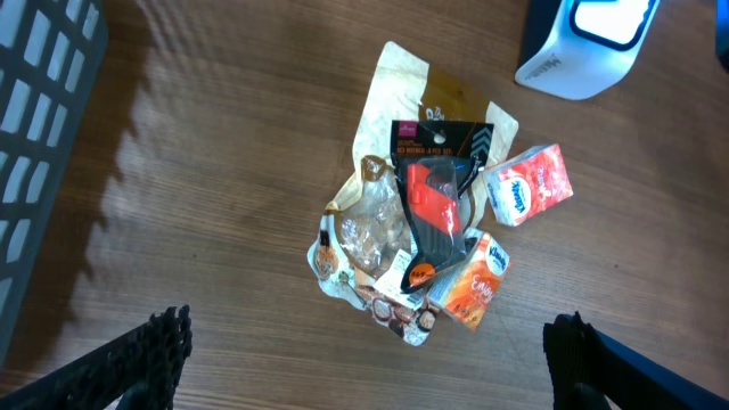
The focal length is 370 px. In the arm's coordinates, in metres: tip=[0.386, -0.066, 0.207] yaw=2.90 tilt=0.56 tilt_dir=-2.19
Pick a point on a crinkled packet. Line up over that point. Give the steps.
Crinkled packet: pixel (360, 249)
Spot straight below the gripper: (303, 262)
Error right in the image ≈ 0.042 m
Error up in the image ≈ 0.011 m
Image right, in the arm's axes = (cos(yaw), sin(yaw)) = (cos(2.90), sin(2.90)) = (-0.971, 0.239)
Image up, in the arm's axes = (-sin(yaw), cos(yaw)) = (-0.239, -0.971)
Move = error right * image right + error up * image up = 0.042 * (-0.971, 0.239) + 0.011 * (-0.239, -0.971) = (-0.043, -0.001) m
New position = tip + move = (0.386, -0.066) + (-0.043, -0.001) = (0.343, -0.067) m
Length of the move = sqrt((-0.043)^2 + (-0.001)^2) = 0.043 m
Lined up before moving (within 0.02 m)? 0.043 >= 0.02, so no
